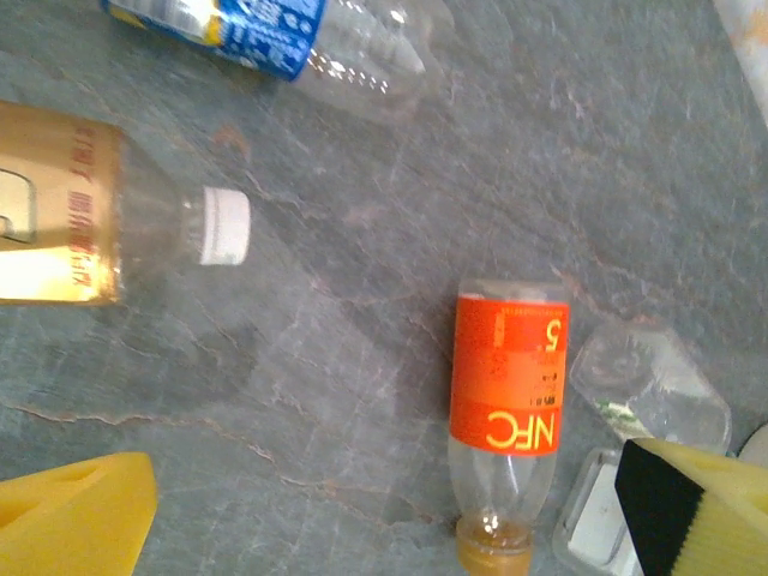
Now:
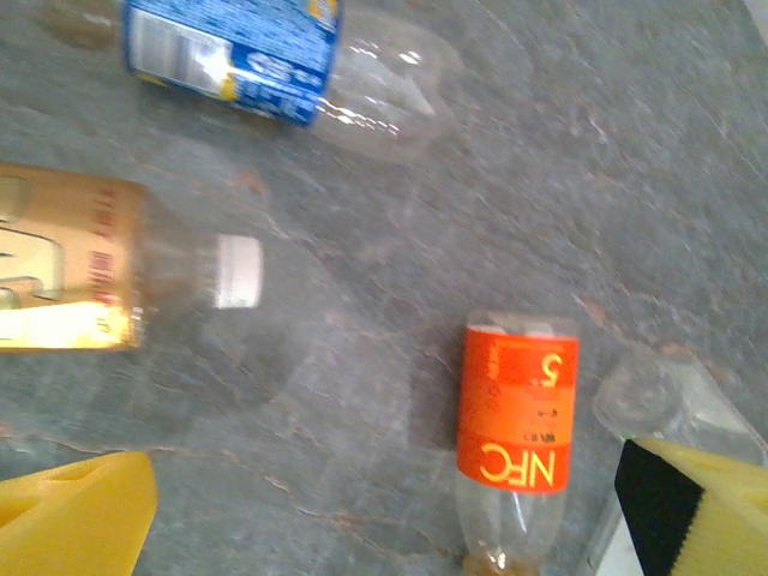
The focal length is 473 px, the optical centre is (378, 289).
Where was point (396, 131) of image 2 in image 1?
[386, 88]
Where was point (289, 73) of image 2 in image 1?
[279, 17]
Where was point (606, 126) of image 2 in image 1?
[583, 101]
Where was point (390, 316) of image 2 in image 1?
[375, 282]
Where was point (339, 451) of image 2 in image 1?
[324, 419]
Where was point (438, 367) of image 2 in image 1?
[422, 335]
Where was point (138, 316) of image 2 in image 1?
[118, 268]
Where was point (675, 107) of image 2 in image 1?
[645, 86]
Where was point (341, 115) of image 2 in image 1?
[330, 69]
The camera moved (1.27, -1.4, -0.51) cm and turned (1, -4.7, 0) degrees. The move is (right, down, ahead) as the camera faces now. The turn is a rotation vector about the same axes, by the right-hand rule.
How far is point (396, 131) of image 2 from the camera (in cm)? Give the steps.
Match in image 1: (386, 88)
Lens distortion: small
Corrected for the turn = (386, 88) rotated by (-1, 4.7, 0) degrees = (425, 97)
Parallax in y = 97 - 131 = -34 px
Pixels from centre = 97 - 289 = -192 px
Depth = (focal length · move down - pixels from centre · move ahead) / parallax = (473 · (-1.4) - (-192) · (-0.51)) / (-34) = (-662.2 - 97.92) / (-34) = -760.12 / (-34) = 22.4 cm
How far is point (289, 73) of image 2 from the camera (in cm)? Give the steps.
Match in image 1: (279, 17)
Lens distortion: small
Corrected for the turn = (279, 17) rotated by (-1, 4.7, 0) degrees = (320, 31)
Parallax in y = 31 - 73 = -42 px
Pixels from centre = 31 - 289 = -258 px
Depth = (focal length · move down - pixels from centre · move ahead) / parallax = (473 · (-1.4) - (-258) · (-0.51)) / (-42) = (-662.2 - 131.58) / (-42) = -793.78 / (-42) = 18.9 cm
